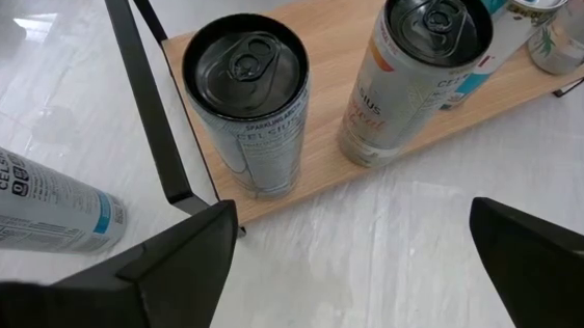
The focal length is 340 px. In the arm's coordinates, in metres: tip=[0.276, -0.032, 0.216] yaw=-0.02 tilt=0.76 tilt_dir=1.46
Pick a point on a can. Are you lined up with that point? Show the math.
Can: pixel (54, 215)
Going straight down, the gripper lands at: (314, 276)
Error right in the image: about -0.174 m
Error up in the image: about 0.028 m
Image right, in the arm's axes = (cos(yaw), sin(yaw)) = (cos(-0.02), sin(-0.02)) = (1.000, -0.020)
Image up, in the arm's axes = (-sin(yaw), cos(yaw)) = (0.020, 1.000)
Move = error right * image right + error up * image up = -0.174 * (1.000, -0.020) + 0.028 * (0.020, 1.000) = (-0.173, 0.031) m
Goal = tip + move = (0.276, -0.032) + (-0.173, 0.031) = (0.103, -0.001) m
Length of the move = sqrt((-0.173)^2 + 0.031^2) = 0.176 m
Lined up (within 0.02 m)? 0.176 >= 0.02, so no
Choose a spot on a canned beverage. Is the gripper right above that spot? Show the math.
Canned beverage: pixel (430, 38)
Going straight down, the gripper lands at: (314, 276)
Error right in the image: about 0.042 m
Error up in the image: about 0.093 m
Image right, in the arm's axes = (cos(yaw), sin(yaw)) = (cos(-0.02), sin(-0.02)) = (1.000, -0.020)
Image up, in the arm's axes = (-sin(yaw), cos(yaw)) = (0.020, 1.000)
Move = error right * image right + error up * image up = 0.042 * (1.000, -0.020) + 0.093 * (0.020, 1.000) = (0.044, 0.092) m
Goal = tip + move = (0.276, -0.032) + (0.044, 0.092) = (0.320, 0.060) m
Length of the move = sqrt(0.044^2 + 0.092^2) = 0.102 m
Lined up (within 0.02 m)? 0.102 >= 0.02, so no
